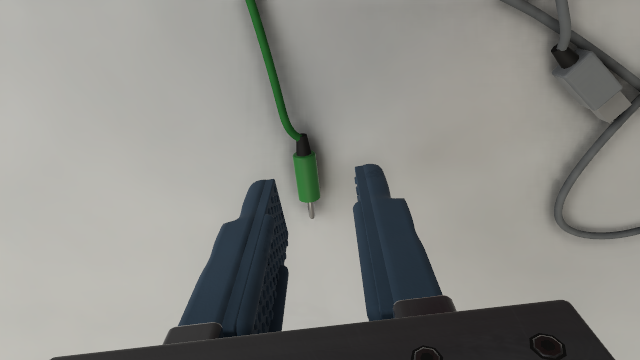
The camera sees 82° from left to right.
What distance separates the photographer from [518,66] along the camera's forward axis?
176mm

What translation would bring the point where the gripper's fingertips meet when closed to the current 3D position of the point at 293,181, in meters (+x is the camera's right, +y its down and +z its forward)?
(-0.015, -0.008, 0.052)

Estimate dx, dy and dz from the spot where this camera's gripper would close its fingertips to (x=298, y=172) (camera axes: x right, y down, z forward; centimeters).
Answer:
(-1.1, -1.3, 3.7)

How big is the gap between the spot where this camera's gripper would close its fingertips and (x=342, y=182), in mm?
54

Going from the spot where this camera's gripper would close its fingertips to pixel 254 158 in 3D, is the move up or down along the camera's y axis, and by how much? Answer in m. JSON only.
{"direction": "up", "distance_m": 0.021}

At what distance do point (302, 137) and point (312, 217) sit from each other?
48 mm

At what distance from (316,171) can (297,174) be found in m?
0.010

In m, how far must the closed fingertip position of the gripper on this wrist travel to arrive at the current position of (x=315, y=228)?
0.069

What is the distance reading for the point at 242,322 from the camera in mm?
84

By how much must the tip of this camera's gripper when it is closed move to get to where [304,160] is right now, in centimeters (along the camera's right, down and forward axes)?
(-0.8, -1.9, 3.3)

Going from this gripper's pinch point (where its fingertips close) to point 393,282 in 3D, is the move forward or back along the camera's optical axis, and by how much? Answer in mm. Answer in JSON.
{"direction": "back", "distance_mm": 69}

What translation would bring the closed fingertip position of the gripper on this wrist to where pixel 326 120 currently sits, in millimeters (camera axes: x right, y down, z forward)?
(3, -39, 36)

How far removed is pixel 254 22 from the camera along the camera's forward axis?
16.2 centimetres

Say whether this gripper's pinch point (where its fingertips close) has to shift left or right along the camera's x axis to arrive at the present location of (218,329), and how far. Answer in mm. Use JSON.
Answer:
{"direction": "left", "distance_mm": 22}

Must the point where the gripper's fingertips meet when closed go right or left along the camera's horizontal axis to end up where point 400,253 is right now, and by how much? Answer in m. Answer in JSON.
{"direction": "right", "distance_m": 0.020}

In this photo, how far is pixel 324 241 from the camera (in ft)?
0.733

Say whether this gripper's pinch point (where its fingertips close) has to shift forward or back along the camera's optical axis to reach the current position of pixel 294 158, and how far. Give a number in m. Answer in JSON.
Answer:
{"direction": "forward", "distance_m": 0.035}

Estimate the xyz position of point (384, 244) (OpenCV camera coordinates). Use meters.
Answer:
(0.017, 0.017, 0.098)

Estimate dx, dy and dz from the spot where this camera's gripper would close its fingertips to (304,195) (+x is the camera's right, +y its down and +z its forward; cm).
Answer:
(-0.8, -0.1, 4.2)

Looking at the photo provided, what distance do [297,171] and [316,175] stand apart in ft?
0.034
